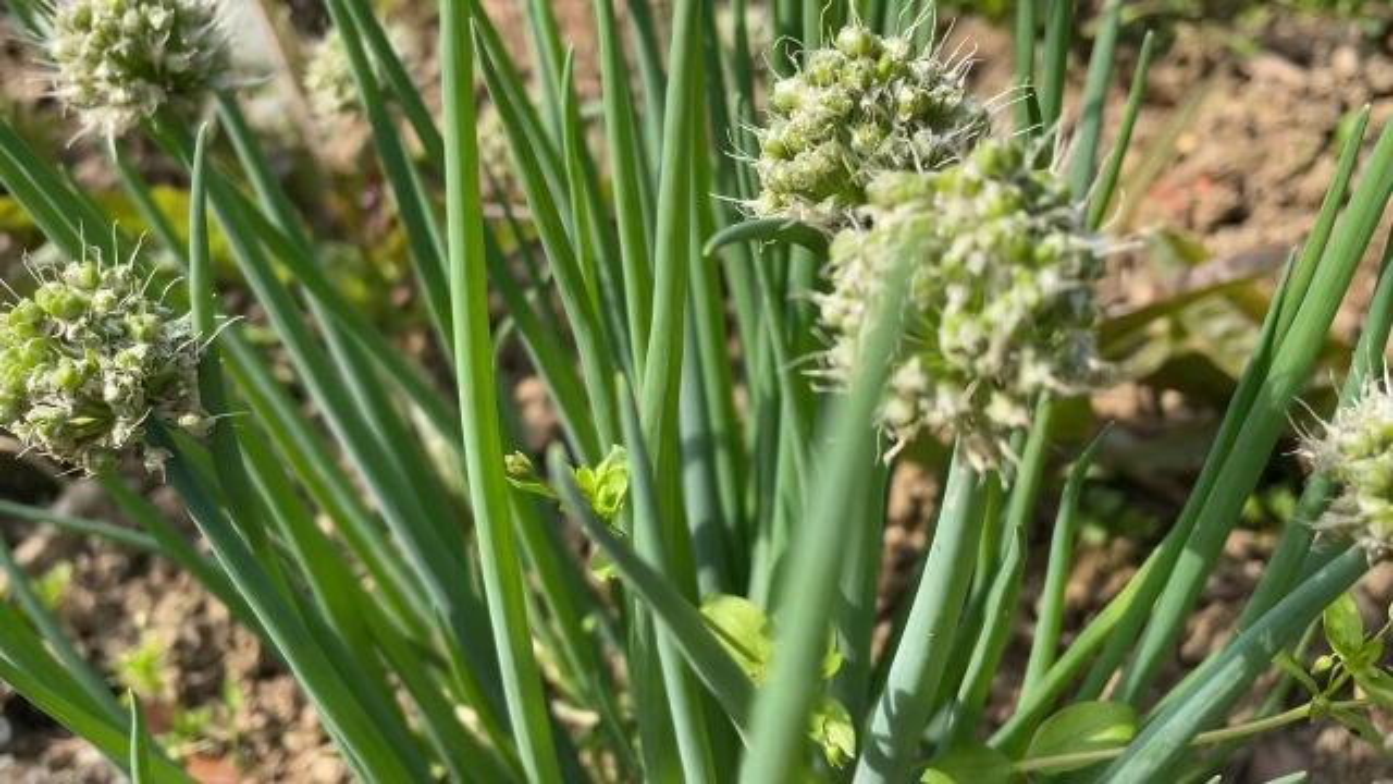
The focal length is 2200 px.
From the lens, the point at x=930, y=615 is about 391 mm away.
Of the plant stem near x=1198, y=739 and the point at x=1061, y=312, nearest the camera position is the point at x=1061, y=312.
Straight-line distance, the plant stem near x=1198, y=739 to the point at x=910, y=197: 138 mm.
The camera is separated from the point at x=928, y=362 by 347 mm.
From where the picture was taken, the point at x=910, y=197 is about 345 mm away.
